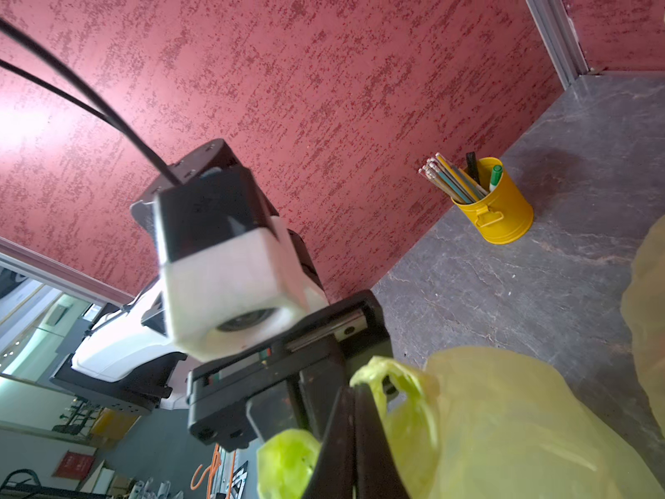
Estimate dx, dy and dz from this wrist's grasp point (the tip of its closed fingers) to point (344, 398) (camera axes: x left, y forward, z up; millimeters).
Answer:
(2, -10, 7)

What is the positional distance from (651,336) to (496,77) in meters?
0.526

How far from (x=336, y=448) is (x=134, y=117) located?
0.627 m

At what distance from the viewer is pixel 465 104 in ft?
1.900

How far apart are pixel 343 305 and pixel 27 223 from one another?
74.6 cm

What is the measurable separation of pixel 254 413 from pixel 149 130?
571 millimetres

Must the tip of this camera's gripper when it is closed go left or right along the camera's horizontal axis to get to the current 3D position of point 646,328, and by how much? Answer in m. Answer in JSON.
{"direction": "right", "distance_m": 0.280}

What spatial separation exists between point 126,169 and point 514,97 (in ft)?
2.654

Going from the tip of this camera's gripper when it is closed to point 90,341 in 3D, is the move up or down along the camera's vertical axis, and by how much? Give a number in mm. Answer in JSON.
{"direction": "down", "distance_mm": 40}

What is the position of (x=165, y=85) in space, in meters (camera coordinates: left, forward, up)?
(0.288, 0.497, 0.265)

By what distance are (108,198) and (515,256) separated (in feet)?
2.525

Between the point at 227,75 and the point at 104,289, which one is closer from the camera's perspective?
the point at 227,75

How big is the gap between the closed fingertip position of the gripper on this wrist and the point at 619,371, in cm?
38.3

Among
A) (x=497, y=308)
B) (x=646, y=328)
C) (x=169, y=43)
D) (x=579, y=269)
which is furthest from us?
(x=169, y=43)

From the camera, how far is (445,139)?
608mm

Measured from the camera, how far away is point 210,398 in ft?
0.430

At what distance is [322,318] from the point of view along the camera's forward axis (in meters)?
0.147

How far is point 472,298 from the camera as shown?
483 mm

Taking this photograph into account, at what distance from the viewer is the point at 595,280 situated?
0.353 meters

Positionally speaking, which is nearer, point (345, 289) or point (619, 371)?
point (619, 371)

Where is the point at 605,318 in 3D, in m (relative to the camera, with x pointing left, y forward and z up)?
(-0.338, 0.328, -0.080)

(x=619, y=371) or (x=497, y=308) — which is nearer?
(x=619, y=371)

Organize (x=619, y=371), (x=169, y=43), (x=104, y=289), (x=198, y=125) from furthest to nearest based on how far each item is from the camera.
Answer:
(x=104, y=289)
(x=198, y=125)
(x=169, y=43)
(x=619, y=371)

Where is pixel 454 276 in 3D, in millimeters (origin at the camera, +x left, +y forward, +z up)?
(-240, 535, -49)

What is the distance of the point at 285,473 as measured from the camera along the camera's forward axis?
0.352 ft

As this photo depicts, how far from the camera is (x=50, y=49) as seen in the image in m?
0.458

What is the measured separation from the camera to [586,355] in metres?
0.325
